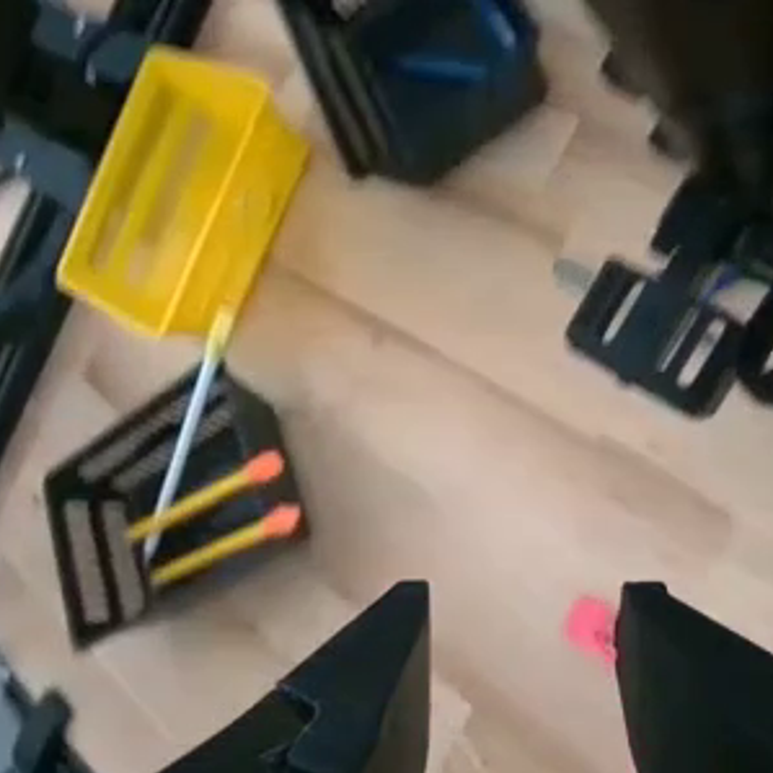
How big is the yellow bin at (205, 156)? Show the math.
Actual span ~ 15.5 cm
Opposite edges: (130, 327), (242, 71)
Apparent span = sqrt((242 - 130)**2 + (327 - 71)**2) = 279 px
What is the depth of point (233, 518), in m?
0.462
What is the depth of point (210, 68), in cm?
47.0
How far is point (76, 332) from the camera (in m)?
0.592
